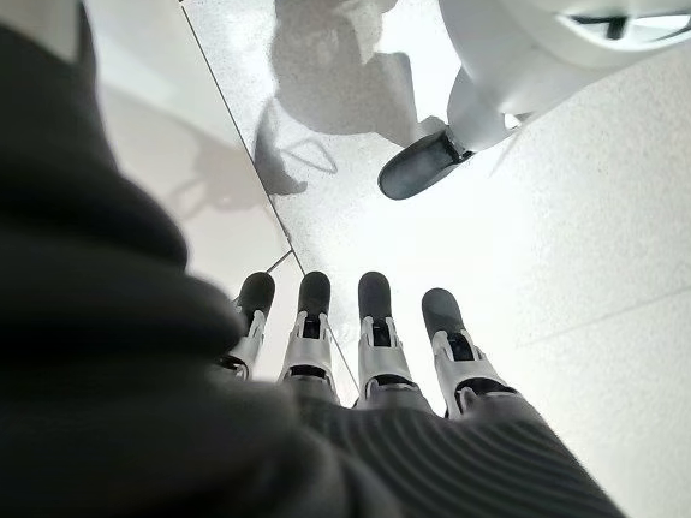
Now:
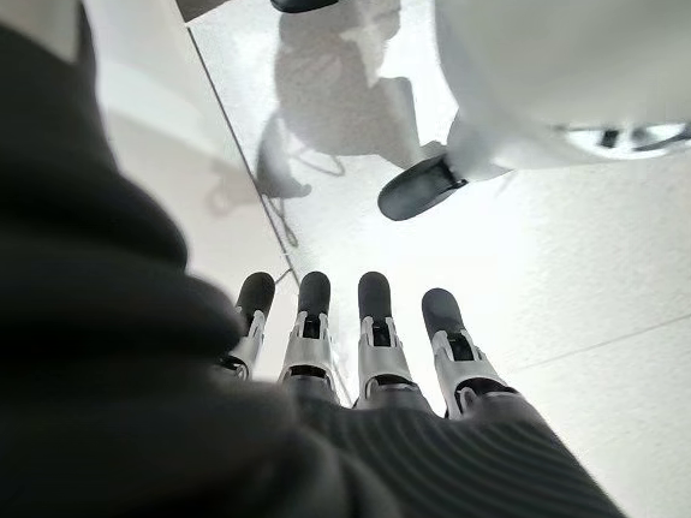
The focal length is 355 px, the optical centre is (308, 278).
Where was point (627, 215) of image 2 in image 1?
[630, 187]
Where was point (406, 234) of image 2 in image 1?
[408, 215]
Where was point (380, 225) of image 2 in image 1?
[381, 205]
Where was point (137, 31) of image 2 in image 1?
[131, 10]
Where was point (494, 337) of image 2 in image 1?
[498, 313]
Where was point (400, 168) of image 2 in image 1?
[400, 147]
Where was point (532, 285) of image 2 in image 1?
[535, 260]
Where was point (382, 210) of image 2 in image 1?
[383, 190]
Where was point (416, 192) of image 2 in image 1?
[417, 170]
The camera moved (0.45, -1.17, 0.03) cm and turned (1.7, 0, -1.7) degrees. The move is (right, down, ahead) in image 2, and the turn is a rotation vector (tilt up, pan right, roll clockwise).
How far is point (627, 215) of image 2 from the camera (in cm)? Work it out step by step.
Match in image 1: (630, 187)
Lens distortion: small
With the camera's turn undone = (630, 187) rotated by (-1.7, 0, 1.7) degrees = (630, 208)
Shift in y = 208 − 215 = -7 px, too small to triangulate
Depth ≈ 51.7 cm
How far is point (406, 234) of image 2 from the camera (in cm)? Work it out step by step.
Match in image 1: (408, 215)
Lens distortion: small
With the camera's turn undone = (408, 215) rotated by (-1.7, 0, 1.7) degrees = (409, 229)
Shift in y = 229 − 234 = -5 px, too small to triangulate
Depth ≈ 56.6 cm
